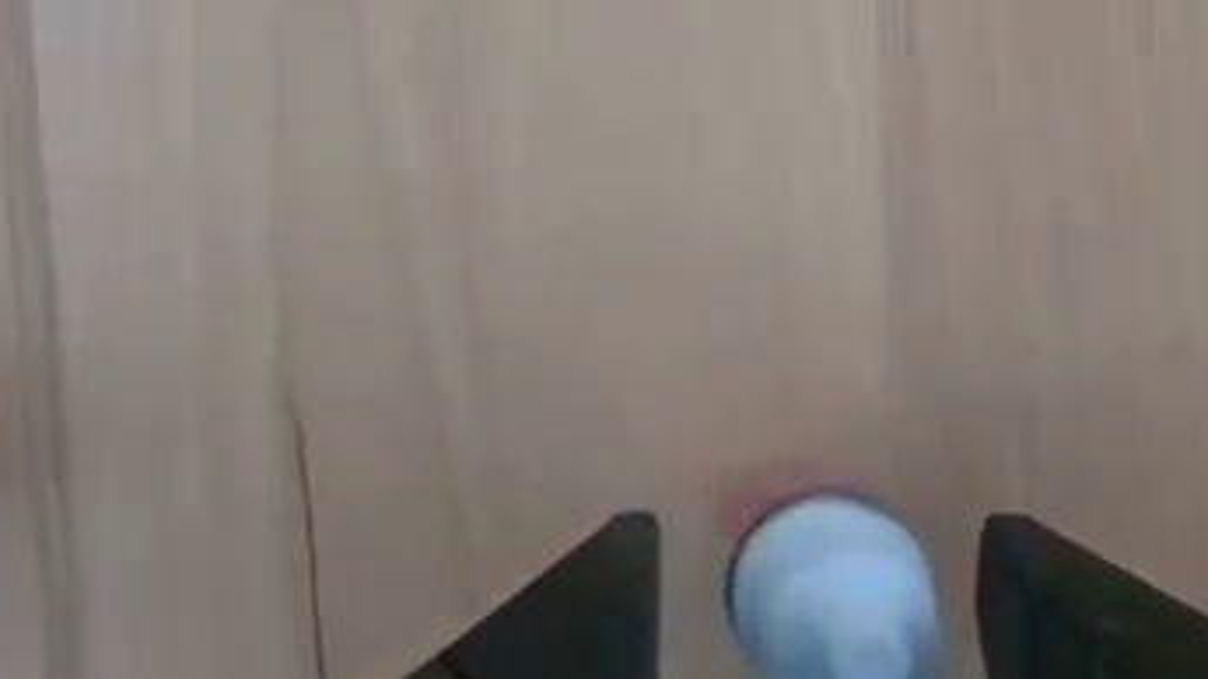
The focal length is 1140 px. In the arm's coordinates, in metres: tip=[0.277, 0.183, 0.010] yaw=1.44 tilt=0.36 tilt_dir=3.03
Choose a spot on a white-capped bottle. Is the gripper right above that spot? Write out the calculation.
White-capped bottle: pixel (824, 607)
Going straight down, the gripper lands at: (818, 601)
Error right in the picture ~ 0.000 m
Error up in the picture ~ 0.001 m
Picture right, in the arm's axes = (cos(yaw), sin(yaw)) = (cos(1.44), sin(1.44)) = (0.130, 0.991)
Picture up, in the arm's axes = (-sin(yaw), cos(yaw)) = (-0.991, 0.130)
Move = error right * picture right + error up * picture up = 0.000 * (0.130, 0.991) + 0.001 * (-0.991, 0.130) = (-0.001, 0.000) m
New position = tip + move = (0.277, 0.183) + (-0.001, 0.000) = (0.276, 0.183) m
Length of the move = sqrt((-0.001)**2 + 0.000**2) = 0.001 m
Lined up (within 0.02 m)? 0.001 < 0.02, so yes
